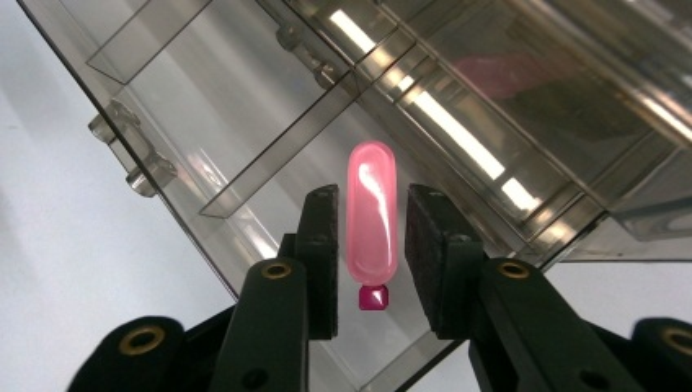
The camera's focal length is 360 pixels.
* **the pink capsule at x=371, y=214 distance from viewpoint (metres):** 0.089
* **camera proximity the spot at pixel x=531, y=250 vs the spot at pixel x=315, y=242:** spot at pixel x=315, y=242
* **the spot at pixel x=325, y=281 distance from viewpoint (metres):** 0.075
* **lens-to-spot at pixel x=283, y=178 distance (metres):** 0.157
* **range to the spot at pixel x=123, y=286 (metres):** 0.157
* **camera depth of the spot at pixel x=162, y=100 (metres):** 0.174
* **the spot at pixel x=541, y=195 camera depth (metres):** 0.139
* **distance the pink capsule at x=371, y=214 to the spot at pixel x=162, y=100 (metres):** 0.139
